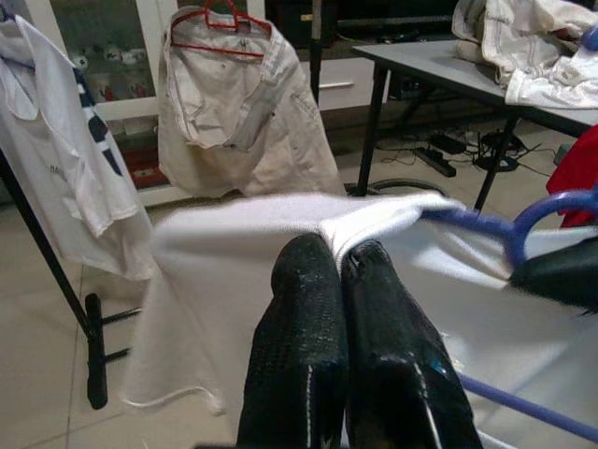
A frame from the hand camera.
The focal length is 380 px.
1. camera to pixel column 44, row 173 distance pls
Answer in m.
0.762 m.
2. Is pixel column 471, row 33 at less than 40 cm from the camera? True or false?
False.
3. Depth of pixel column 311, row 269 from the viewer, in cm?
7.3 cm.
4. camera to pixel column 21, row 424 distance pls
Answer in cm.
86.6 cm.
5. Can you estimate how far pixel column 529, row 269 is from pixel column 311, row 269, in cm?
11.7 cm.
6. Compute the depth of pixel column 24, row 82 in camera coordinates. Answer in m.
0.682 m.
